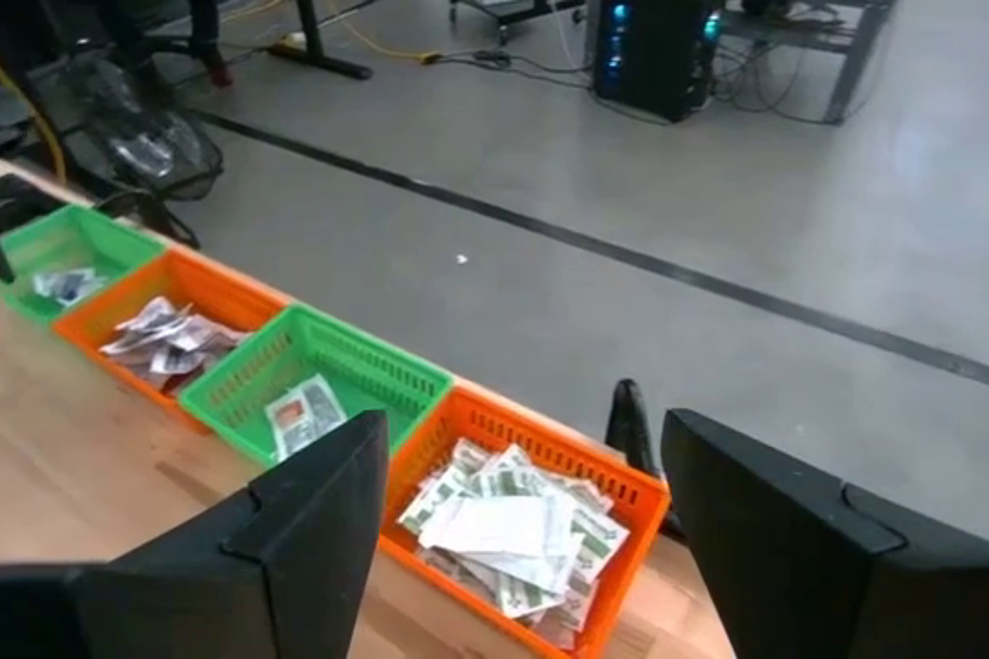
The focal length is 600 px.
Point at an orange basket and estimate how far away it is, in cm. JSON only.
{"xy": [473, 418], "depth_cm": 39.1}
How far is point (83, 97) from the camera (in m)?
1.95
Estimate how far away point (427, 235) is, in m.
2.04
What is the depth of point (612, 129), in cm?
254.2
